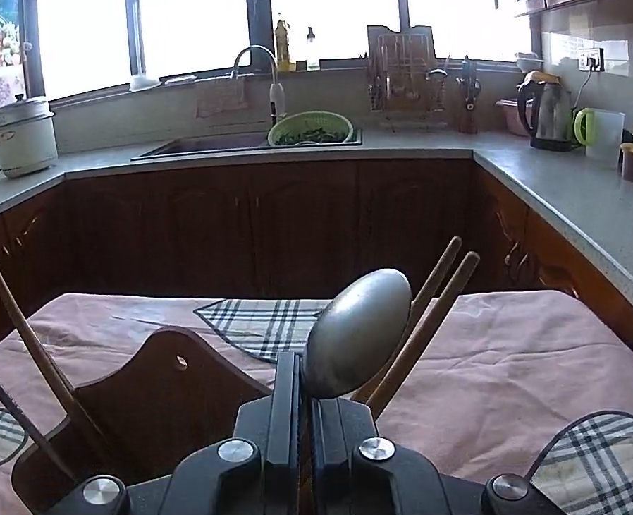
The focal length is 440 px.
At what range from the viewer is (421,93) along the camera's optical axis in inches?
61.75

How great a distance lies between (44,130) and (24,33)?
37.38 inches

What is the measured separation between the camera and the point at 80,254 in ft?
4.95

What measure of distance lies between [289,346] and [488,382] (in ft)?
0.70

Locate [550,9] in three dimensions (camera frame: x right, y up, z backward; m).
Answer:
(0.776, 0.800, -1.092)

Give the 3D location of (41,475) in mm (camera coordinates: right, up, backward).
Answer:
(-130, -105, -157)

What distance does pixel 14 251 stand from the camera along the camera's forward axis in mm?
1143

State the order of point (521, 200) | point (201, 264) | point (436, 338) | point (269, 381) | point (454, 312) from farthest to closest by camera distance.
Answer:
point (201, 264), point (521, 200), point (454, 312), point (436, 338), point (269, 381)

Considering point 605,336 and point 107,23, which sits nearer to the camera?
point 605,336

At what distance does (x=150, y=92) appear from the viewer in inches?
71.91

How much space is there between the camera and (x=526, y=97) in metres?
1.25

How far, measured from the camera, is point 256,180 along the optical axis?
1.36m

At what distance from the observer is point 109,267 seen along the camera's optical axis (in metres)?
1.52

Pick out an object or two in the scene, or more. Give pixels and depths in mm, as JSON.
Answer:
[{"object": "grey counter", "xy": [605, 206], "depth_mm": 706}, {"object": "metal spoon", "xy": [357, 332], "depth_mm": 97}]

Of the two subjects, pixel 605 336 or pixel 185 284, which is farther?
pixel 185 284

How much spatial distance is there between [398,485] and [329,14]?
2075 mm

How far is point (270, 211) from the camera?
1395 mm

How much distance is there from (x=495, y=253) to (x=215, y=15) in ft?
5.51
